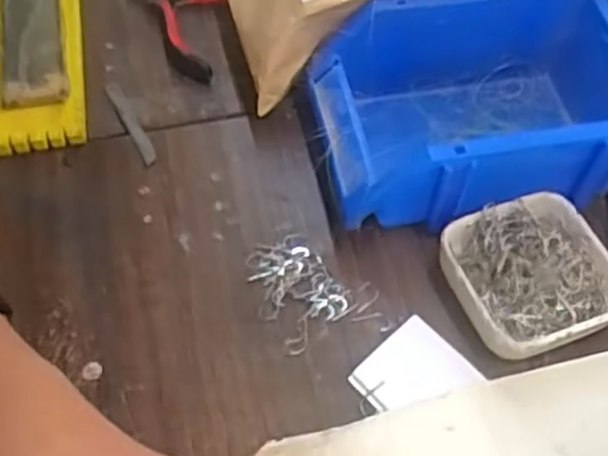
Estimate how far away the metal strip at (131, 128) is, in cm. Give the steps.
Edge pixels: (109, 83), (153, 163)
Real span ≈ 6.0 cm
Span in the image = √((153 - 109)² + (163 - 83)²) = 91 px
Focal length ≈ 780 px
Depth = focal length · real span / span in the image = 780 · 6.0 / 91 = 51.4 cm
